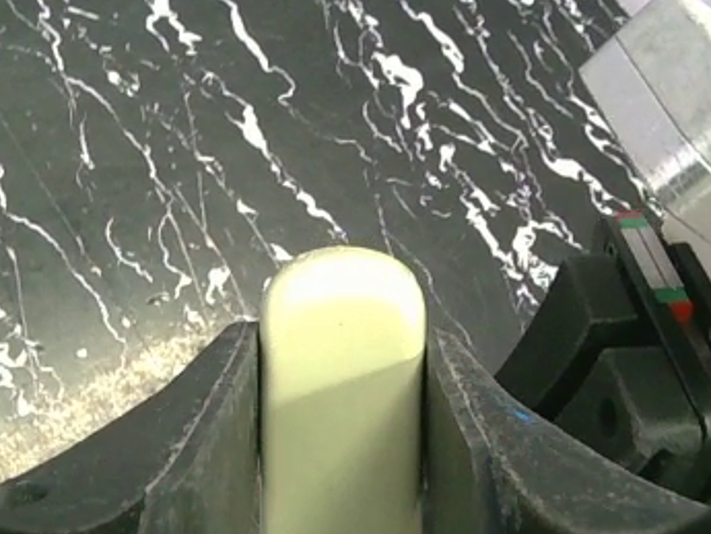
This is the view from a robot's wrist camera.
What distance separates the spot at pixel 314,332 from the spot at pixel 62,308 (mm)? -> 305mm
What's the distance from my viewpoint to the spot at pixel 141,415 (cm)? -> 9.9cm
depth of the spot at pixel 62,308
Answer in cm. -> 40.1cm
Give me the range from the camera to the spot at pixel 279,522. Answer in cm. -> 13.8cm
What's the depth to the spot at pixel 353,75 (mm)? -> 536mm
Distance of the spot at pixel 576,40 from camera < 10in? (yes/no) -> No
